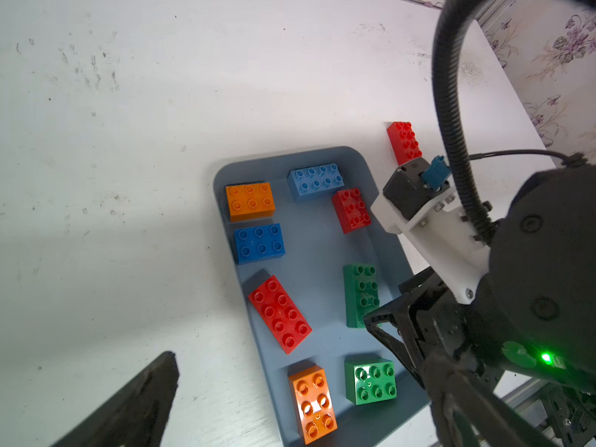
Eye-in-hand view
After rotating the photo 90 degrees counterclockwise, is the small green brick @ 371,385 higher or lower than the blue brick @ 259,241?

higher

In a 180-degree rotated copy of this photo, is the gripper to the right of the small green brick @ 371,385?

yes

